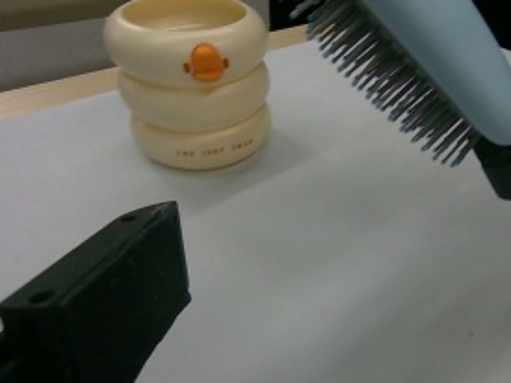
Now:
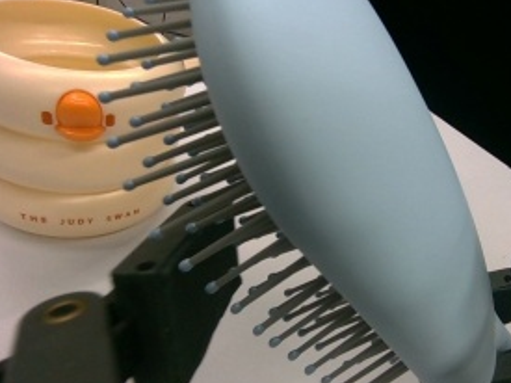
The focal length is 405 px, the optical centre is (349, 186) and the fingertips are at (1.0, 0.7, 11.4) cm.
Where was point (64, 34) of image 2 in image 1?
[176, 21]
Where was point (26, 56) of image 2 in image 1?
[164, 30]
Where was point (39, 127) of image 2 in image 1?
[182, 77]
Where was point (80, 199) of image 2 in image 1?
[213, 135]
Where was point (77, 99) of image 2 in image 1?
[203, 49]
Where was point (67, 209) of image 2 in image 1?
[206, 142]
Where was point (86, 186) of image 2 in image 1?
[216, 123]
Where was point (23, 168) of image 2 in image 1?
[174, 114]
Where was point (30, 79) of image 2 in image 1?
[172, 41]
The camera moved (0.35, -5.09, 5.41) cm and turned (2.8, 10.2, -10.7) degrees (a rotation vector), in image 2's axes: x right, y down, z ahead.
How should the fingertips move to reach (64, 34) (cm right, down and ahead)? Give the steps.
Match in image 1: (176, 21)
Lens distortion: small
With the camera's turn undone = (176, 21) rotated by (-2.8, -10.2, 10.7) degrees = (124, -8)
Disparity in x = 124 - 64 = 60 px
Pixels from centre = 124 - 349 = -225 px
Depth = (focal length * move right - pixels from centre * move ahead) / disparity = (405 * 0.35 - (-225) * 5.41) / 60 = (141.75 - (-1217.25)) / 60 = 1359 / 60 = 22.6 cm
Right of the camera ≈ -16.1 cm
Down from the camera ≈ -8.6 cm
From the fingertips = (right, down, depth) - fingertips = (-16.1, -8.6, 22.6) - (1.0, 0.7, 11.4) = (-17.1, -9.3, 11.2) cm
Would the fingertips close on that exact spot? no
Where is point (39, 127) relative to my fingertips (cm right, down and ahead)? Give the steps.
Match in image 1: (182, 77)
Lens distortion: small
With the camera's turn undone = (182, 77) rotated by (-2.8, -10.2, 10.7) degrees = (118, 51)
Disparity in x = 118 - 39 = 79 px
Pixels from centre = 118 - 349 = -231 px
Depth = (focal length * move right - pixels from centre * move ahead) / disparity = (405 * 0.35 - (-231) * 5.41) / 79 = (141.75 - (-1249.71)) / 79 = 1391.46 / 79 = 17.6 cm
Right of the camera = (x - centre x) * depth / focal length = (39 - 349) * 17.6 / 405 = -13.5 cm
Down from the camera = (y - centre y) * depth / focal length = (127 - 186) * 17.6 / 405 = -2.6 cm
From the fingertips = (right, down, depth) - fingertips = (-13.5, -2.6, 17.6) - (1.0, 0.7, 11.4) = (-14.5, -3.3, 6.2) cm
Would the fingertips close on that exact spot? no
